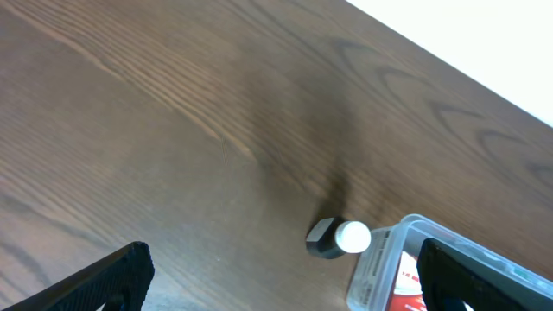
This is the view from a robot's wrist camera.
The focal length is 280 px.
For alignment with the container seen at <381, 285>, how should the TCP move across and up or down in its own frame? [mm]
right 106 millimetres, down 174 millimetres
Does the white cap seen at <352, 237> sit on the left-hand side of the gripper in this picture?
no
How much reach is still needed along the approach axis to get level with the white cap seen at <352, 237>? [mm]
138 millimetres
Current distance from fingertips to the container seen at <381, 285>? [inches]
9 inches
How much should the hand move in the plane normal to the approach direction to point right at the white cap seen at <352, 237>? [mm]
right 71 millimetres, down 118 millimetres
